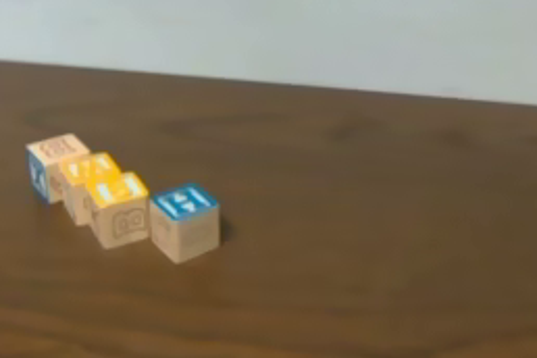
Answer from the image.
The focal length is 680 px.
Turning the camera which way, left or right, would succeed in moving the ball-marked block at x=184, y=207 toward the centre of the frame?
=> left
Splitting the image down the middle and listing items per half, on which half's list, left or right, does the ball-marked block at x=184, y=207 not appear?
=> right
